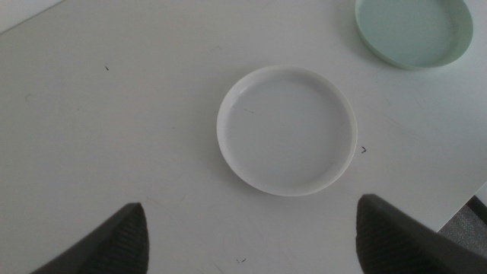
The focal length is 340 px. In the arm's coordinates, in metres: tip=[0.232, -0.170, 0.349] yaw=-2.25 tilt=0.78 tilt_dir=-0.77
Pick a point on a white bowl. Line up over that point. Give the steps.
White bowl: at (286, 124)
Where the gripper would land: (228, 271)
Gap right in the picture ~ 0.084 m
Gap up in the picture ~ 0.192 m
Picture right, in the arm's axes = (cos(yaw), sin(yaw)) = (cos(-2.25), sin(-2.25)) = (-0.628, -0.778)
Picture up, in the arm's axes = (-sin(yaw), cos(yaw)) = (0.778, -0.628)
Move = gap right * picture right + gap up * picture up = 0.084 * (-0.628, -0.778) + 0.192 * (0.778, -0.628) = (0.097, -0.186) m
Target = tip + move = (0.232, -0.170) + (0.097, -0.186) = (0.329, -0.356) m
Length of the move = sqrt(0.097**2 + (-0.186)**2) = 0.210 m
Lined up already (within 0.02 m)? 0.210 >= 0.02, so no
